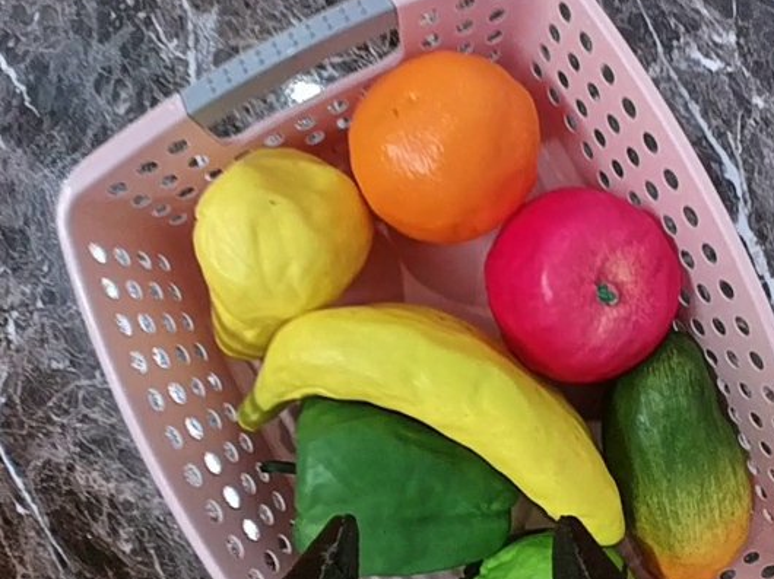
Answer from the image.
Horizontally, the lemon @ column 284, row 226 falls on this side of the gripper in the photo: left
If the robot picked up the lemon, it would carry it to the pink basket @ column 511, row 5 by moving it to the right in the frame.
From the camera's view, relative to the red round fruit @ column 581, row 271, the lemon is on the left.
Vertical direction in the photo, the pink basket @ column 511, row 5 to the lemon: down.
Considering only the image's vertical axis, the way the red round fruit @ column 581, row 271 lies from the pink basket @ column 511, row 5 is down.
